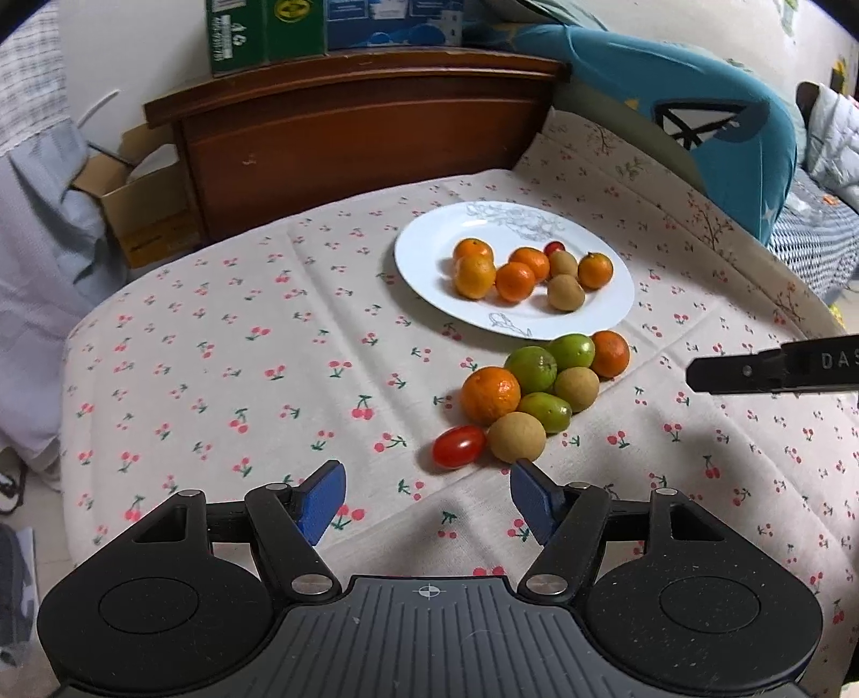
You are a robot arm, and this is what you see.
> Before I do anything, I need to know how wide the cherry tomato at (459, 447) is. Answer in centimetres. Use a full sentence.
The real-world width of the cherry tomato at (459, 447) is close to 2.1 centimetres.
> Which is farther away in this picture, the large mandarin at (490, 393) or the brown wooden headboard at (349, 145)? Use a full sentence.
Of the large mandarin at (490, 393) and the brown wooden headboard at (349, 145), the camera is farther from the brown wooden headboard.
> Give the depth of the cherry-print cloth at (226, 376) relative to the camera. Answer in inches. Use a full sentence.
From the viewpoint of this photo, the cherry-print cloth at (226, 376) is 9.6 inches away.
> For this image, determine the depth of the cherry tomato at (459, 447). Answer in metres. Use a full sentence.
The distance between the lens and the cherry tomato at (459, 447) is 0.200 metres.
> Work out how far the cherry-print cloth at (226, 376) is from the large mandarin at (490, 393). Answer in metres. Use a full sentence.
The vector from the cherry-print cloth at (226, 376) to the large mandarin at (490, 393) has a length of 0.171 metres.
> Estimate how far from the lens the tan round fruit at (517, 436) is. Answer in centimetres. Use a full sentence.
The tan round fruit at (517, 436) appears at a camera distance of 19.6 centimetres.
